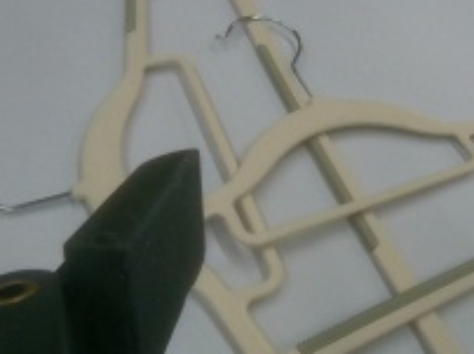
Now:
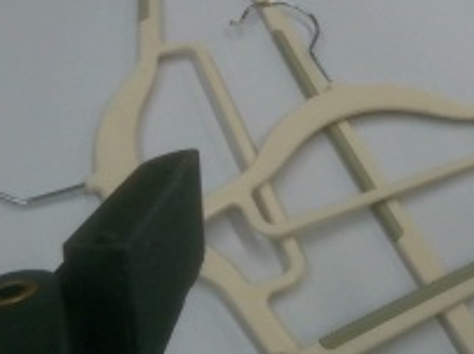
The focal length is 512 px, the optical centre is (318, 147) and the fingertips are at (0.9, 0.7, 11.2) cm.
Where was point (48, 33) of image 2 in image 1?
[35, 43]
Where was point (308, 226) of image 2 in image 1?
[288, 235]
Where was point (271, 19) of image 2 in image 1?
[255, 34]
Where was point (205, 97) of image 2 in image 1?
[190, 109]
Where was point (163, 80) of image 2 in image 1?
[148, 92]
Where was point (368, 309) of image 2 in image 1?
[344, 316]
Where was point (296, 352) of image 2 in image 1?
out of view
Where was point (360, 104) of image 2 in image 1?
[340, 118]
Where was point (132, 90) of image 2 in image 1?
[118, 101]
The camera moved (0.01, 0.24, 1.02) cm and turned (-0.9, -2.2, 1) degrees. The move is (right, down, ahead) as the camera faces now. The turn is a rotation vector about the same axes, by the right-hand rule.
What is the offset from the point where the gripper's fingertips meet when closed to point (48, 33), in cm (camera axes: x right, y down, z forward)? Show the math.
In image 1: (35, 43)
Lens distortion: small
With the camera's turn undone = (35, 43) rotated by (0.9, 2.2, -1) degrees = (57, 41)
Shift in x = 57 - 48 = 9 px, too small to triangulate
Depth by eye ≈ 28.4 cm
Right of the camera = (x - centre x) · depth / focal length = (48 - 318) · 28.4 / 512 = -15.0 cm
Down from the camera = (y - centre y) · depth / focal length = (33 - 147) · 28.4 / 512 = -6.3 cm
From the fingertips = (right, down, depth) - fingertips = (-15.0, -6.3, 28.4) - (0.9, 0.7, 11.2) = (-15.9, -7.0, 17.2) cm
Would the fingertips close on that exact spot? no
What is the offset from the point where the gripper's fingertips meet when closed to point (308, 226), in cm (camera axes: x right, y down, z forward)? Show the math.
In image 1: (288, 235)
Lens distortion: small
With the camera's turn undone = (288, 235) rotated by (0.9, 2.2, -1) degrees = (309, 227)
Shift in x = 309 - 308 = 1 px, too small to triangulate
Depth by eye ≈ 23.5 cm
Right of the camera = (x - centre x) · depth / focal length = (308 - 318) · 23.5 / 512 = -0.5 cm
Down from the camera = (y - centre y) · depth / focal length = (226 - 147) · 23.5 / 512 = 3.6 cm
From the fingertips = (right, down, depth) - fingertips = (-0.5, 3.6, 23.5) - (0.9, 0.7, 11.2) = (-1.4, 2.9, 12.3) cm
Would the fingertips close on that exact spot? no
